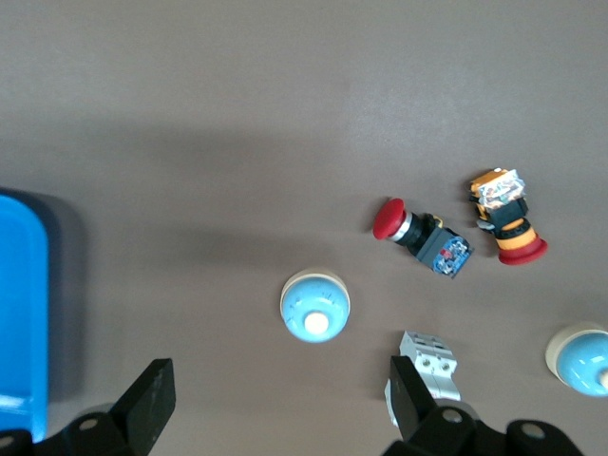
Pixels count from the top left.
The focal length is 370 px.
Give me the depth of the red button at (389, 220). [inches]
11.6 in
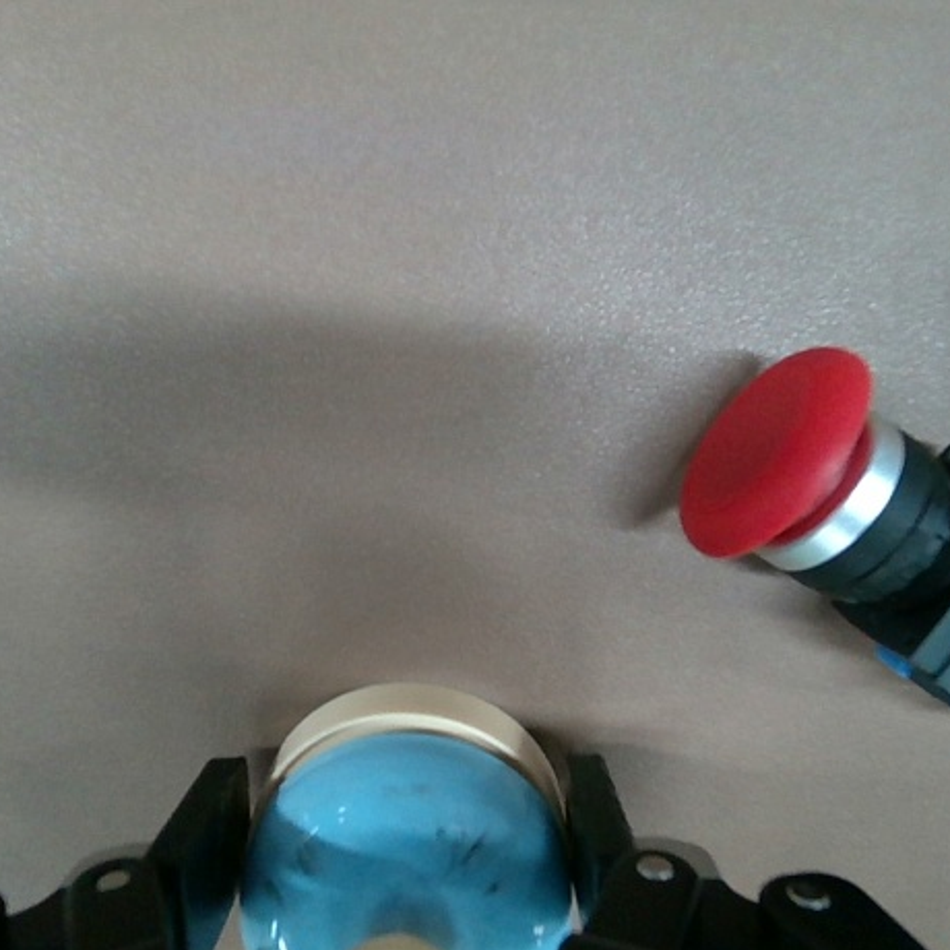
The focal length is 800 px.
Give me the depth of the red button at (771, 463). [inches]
4.6 in
